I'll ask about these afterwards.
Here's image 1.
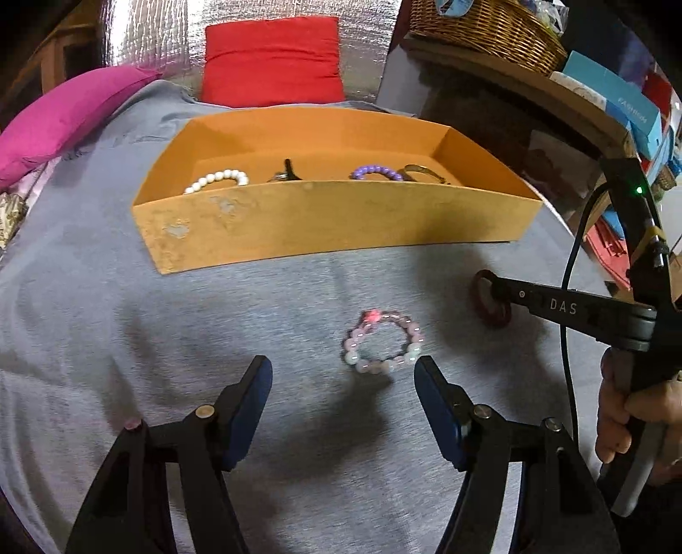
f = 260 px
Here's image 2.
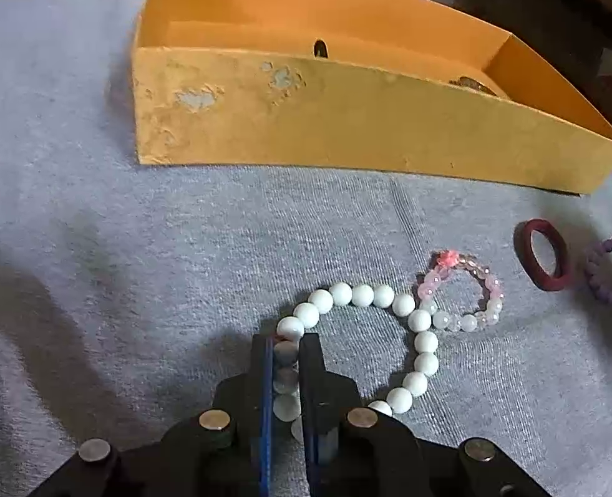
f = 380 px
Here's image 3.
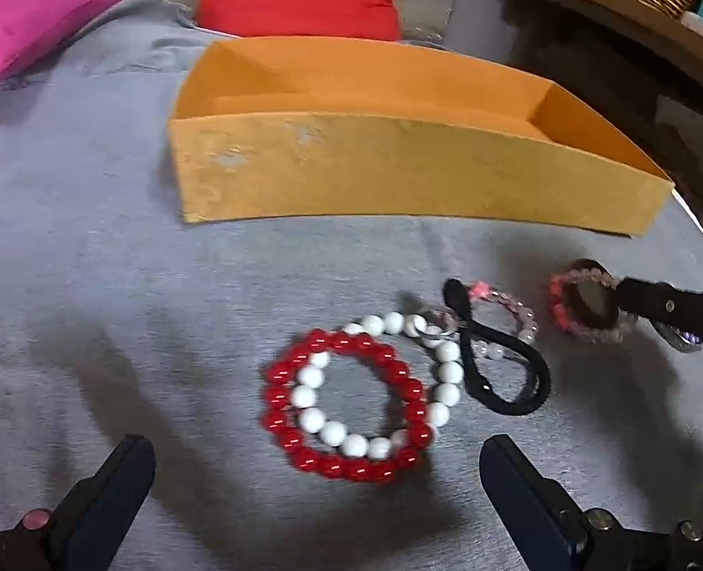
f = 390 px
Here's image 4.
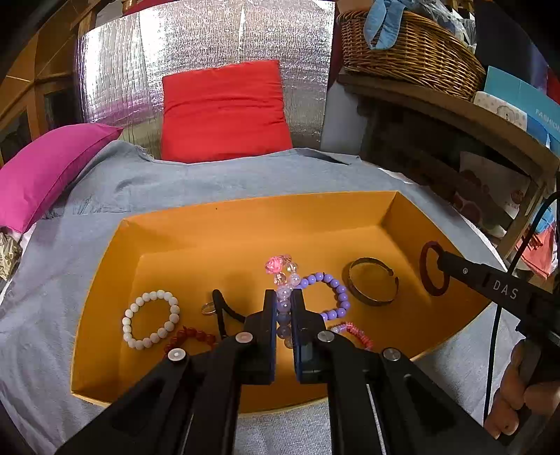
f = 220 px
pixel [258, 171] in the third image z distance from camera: 18.0 cm
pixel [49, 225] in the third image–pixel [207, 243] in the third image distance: 11.9 cm
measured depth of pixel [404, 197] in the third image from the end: 20.0 cm
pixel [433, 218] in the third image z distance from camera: 22.2 cm
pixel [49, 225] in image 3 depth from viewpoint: 19.0 cm
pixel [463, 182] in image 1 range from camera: 31.7 cm
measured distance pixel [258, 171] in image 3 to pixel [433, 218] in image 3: 10.4 cm
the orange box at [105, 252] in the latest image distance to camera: 15.9 cm
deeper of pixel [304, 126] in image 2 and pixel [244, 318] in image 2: pixel [304, 126] in image 2
